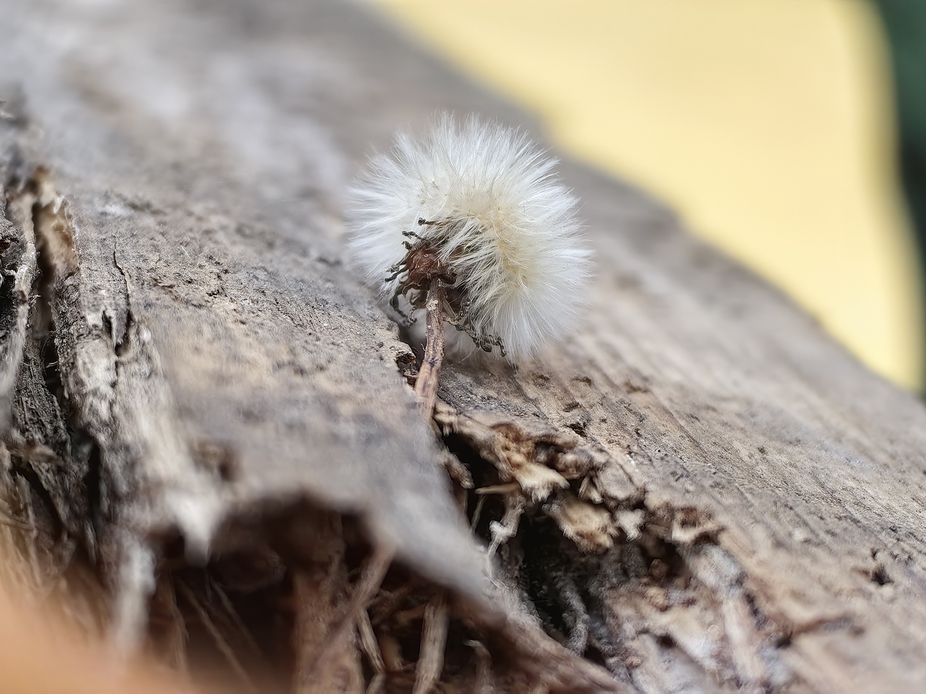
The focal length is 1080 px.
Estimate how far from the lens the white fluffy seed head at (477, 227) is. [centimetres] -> about 7.6 centimetres
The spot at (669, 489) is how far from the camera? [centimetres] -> about 6.5 centimetres
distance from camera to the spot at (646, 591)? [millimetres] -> about 63 millimetres
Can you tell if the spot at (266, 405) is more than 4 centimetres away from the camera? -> yes
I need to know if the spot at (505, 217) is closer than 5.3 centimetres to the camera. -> no
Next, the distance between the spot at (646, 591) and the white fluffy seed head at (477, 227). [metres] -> about 0.028 metres
